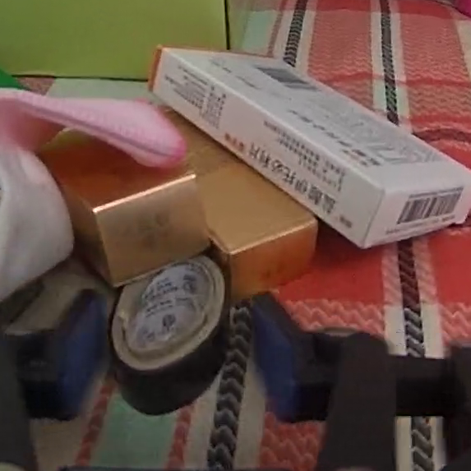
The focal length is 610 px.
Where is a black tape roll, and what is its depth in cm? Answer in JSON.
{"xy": [170, 318], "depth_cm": 15.4}
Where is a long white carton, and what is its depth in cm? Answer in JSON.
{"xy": [357, 169], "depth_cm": 16.6}
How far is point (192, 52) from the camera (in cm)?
23.6
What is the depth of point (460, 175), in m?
0.189
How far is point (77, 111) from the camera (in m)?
0.143
